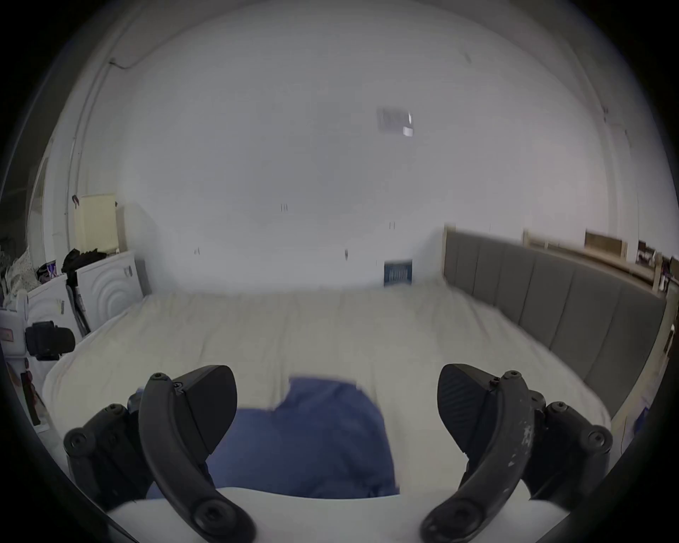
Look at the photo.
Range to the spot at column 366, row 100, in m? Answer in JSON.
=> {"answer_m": 0.908}
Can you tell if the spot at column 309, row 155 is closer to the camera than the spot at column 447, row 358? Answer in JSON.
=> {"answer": false}
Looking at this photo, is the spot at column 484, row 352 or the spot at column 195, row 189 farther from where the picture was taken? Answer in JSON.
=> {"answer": "spot at column 195, row 189"}
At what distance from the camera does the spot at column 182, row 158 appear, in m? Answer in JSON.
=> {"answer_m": 0.942}
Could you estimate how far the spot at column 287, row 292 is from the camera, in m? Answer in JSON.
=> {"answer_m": 1.060}
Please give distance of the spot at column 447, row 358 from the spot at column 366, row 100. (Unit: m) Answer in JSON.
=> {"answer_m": 1.342}
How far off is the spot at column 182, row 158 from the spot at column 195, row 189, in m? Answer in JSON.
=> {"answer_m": 0.281}
